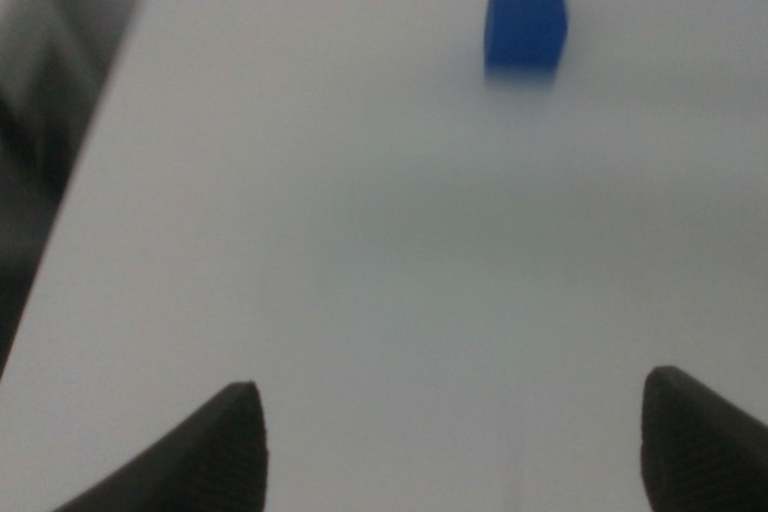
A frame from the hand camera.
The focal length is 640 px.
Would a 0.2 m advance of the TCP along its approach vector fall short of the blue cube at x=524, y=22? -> yes
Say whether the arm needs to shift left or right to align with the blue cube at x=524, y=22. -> right
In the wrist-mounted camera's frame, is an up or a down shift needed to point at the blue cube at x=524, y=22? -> up
